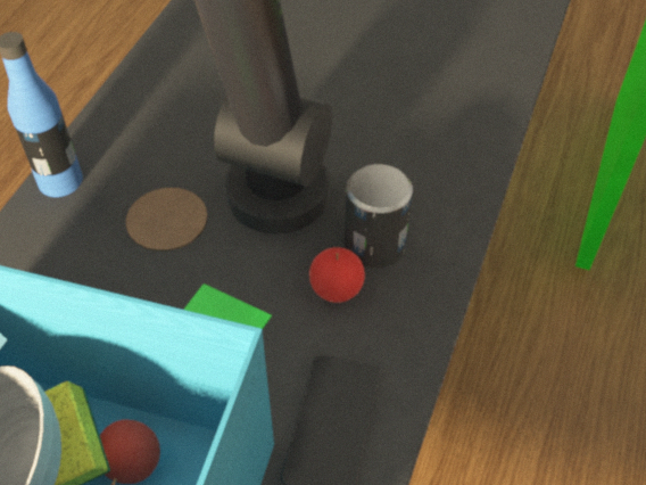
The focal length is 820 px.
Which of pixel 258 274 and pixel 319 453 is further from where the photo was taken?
pixel 258 274

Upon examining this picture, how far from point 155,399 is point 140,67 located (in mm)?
592

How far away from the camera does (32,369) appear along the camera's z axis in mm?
872

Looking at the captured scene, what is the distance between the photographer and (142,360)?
78.1 cm

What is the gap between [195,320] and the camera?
2.279ft

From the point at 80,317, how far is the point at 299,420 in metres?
0.26

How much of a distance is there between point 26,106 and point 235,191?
0.888 ft

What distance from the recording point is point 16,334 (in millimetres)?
815

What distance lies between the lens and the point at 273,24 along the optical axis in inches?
30.65

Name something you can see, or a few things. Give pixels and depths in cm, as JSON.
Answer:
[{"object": "bottle", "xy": [39, 121], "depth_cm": 97.2}, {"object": "coaster", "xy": [166, 219], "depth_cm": 104.3}, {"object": "can", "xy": [378, 214], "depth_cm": 91.7}]

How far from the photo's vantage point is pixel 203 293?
0.97m

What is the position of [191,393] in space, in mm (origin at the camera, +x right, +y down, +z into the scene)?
(-130, 149, 806)

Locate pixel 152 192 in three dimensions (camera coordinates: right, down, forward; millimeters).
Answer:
(-223, -65, 1072)

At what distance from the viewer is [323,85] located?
1208 mm

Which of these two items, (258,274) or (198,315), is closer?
(198,315)

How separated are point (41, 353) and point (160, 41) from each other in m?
0.62

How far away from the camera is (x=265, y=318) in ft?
3.12
